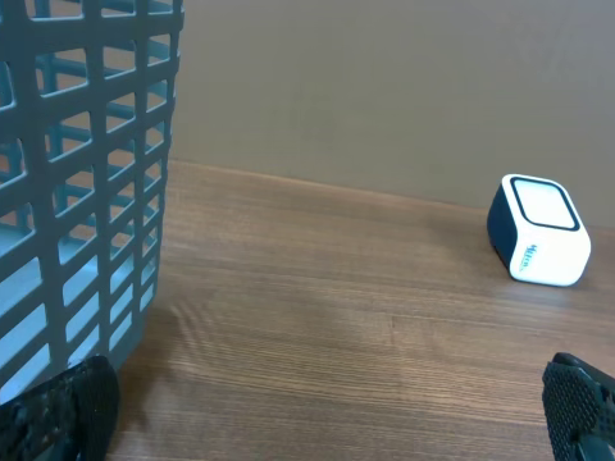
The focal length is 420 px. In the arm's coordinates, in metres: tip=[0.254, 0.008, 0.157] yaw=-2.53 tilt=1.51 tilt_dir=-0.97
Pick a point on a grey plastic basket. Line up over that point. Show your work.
Grey plastic basket: pixel (48, 71)
Going straight down, the gripper lands: below the image
Gap right in the image ≈ -0.198 m
Gap up in the image ≈ 0.232 m
Image right, in the arm's axes = (cos(yaw), sin(yaw)) = (cos(-2.53), sin(-2.53)) = (-0.819, -0.574)
Image up, in the arm's axes = (-sin(yaw), cos(yaw)) = (0.574, -0.819)
Move = gap right * image right + gap up * image up = -0.198 * (-0.819, -0.574) + 0.232 * (0.574, -0.819) = (0.295, -0.076) m
Goal = tip + move = (0.254, 0.008) + (0.295, -0.076) = (0.549, -0.068) m
Distance to move = sqrt(0.295^2 + (-0.076)^2) = 0.305 m
Lined up already (within 0.02 m)? 0.305 >= 0.02, so no
